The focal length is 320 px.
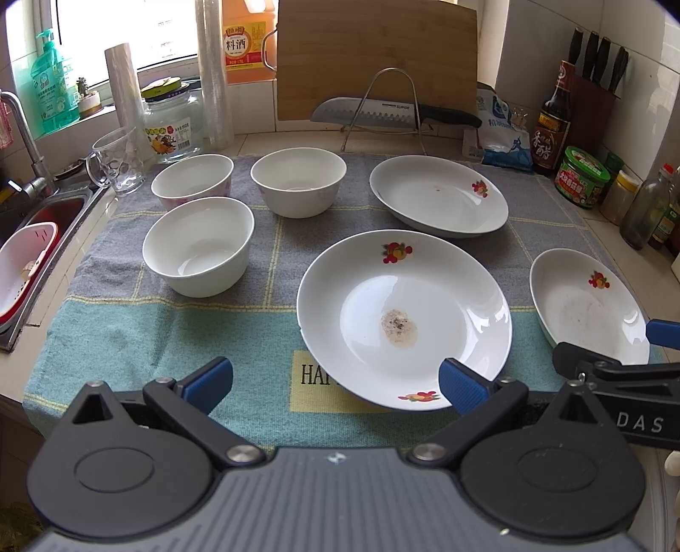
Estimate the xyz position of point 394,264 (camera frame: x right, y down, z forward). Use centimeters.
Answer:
(5.1, -2.1, 29.5)

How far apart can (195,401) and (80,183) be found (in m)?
0.596

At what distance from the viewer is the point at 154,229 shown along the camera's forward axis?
0.829ft

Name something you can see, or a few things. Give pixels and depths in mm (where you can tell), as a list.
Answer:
- grey-green towel [140, 339]: 231 mm
- sink [46, 216]
- cutting board [374, 64]: 397 mm
- glass mug [117, 163]
- knife [382, 114]: 439 mm

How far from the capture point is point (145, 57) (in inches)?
18.26

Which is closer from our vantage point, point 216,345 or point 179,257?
point 216,345

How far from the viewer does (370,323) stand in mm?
255

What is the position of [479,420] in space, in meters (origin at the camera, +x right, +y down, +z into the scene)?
(0.036, 0.034, 0.070)

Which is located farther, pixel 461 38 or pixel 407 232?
pixel 461 38

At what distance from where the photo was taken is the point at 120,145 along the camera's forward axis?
1.085 ft

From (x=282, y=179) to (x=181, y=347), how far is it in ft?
0.750

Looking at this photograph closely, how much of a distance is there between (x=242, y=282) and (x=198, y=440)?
9.13 inches

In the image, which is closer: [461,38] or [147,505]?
[147,505]

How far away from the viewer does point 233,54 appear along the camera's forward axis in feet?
1.315

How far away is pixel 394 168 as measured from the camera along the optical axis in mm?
390

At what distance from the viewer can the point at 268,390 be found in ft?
0.714

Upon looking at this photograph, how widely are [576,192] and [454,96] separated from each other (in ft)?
0.873

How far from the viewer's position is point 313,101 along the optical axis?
420 millimetres
